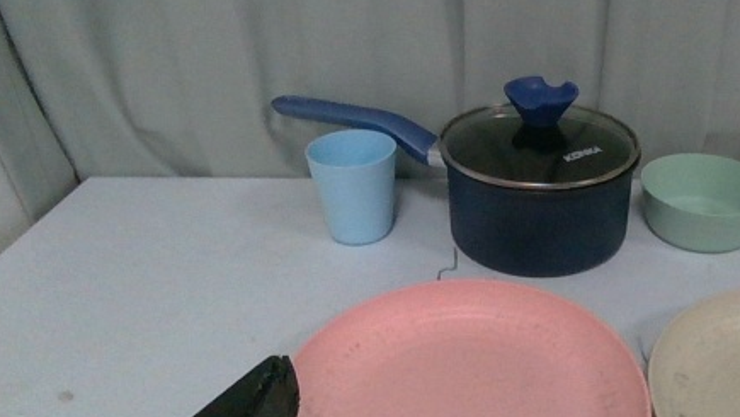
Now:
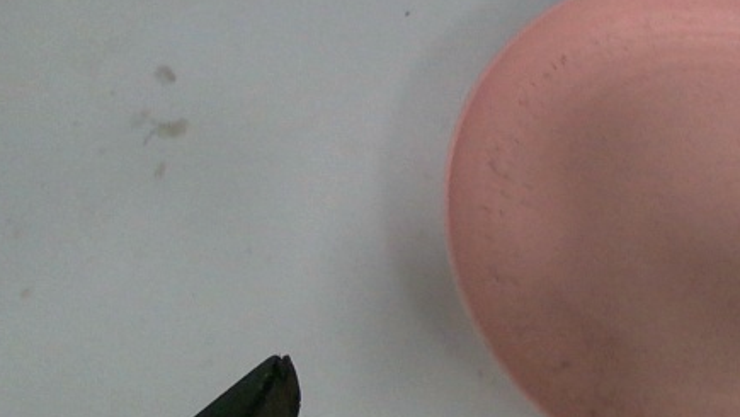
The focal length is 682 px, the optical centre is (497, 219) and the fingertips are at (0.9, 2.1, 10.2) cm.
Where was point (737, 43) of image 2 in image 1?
[471, 323]
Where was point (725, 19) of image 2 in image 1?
[460, 310]
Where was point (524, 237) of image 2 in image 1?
out of view
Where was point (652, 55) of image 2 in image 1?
[417, 337]
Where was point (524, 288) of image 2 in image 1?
out of view
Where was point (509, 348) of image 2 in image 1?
out of view
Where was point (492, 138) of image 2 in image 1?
[307, 393]
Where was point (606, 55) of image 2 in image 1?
[386, 340]
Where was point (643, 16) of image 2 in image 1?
[408, 315]
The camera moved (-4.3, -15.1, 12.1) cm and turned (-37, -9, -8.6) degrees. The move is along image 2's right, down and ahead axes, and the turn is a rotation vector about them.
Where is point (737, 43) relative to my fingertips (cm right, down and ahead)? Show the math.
Match in image 1: (471, 323)
Lens distortion: small
With the camera's turn undone = (471, 323) rotated by (37, 9, 8.6) degrees = (606, -146)
Disparity in y = -146 - 43 = -189 px
Pixels from centre = -146 - 219 = -365 px
Depth = (focal length × move down - pixels from centre × move ahead) / disparity = (682 × (-15.1) - (-365) × 12.1) / (-189) = (-10298.2 - (-4416.5)) / (-189) = -5881.7 / (-189) = 31.1 cm
Right of the camera = (x - centre x) × depth / focal length = (737 - 497) × 31.1 / 682 = 10.9 cm
Down from the camera = (y - centre y) × depth / focal length = (43 - 219) × 31.1 / 682 = -8.0 cm
Offset = (right, down, depth) - fingertips = (10.9, -8.0, 31.1) - (0.9, 2.1, 10.2) = (10.0, -10.1, 20.9) cm
Would the fingertips close on that exact spot? no
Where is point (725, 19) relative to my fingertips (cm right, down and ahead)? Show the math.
Match in image 1: (460, 310)
Lens distortion: small
With the camera's turn undone = (460, 310) rotated by (37, 9, 8.6) degrees = (596, -164)
Disparity in y = -164 - 19 = -183 px
Pixels from centre = -164 - 219 = -383 px
Depth = (focal length × move down - pixels from centre × move ahead) / disparity = (682 × (-15.1) - (-383) × 12.1) / (-183) = (-10298.2 - (-4634.3)) / (-183) = -5663.9 / (-183) = 31.0 cm
Right of the camera = (x - centre x) × depth / focal length = (725 - 497) × 31.0 / 682 = 10.4 cm
Down from the camera = (y - centre y) × depth / focal length = (19 - 219) × 31.0 / 682 = -9.1 cm
Offset = (right, down, depth) - fingertips = (10.4, -9.1, 31.0) - (0.9, 2.1, 10.2) = (9.5, -11.2, 20.8) cm
Would the fingertips close on that exact spot? no
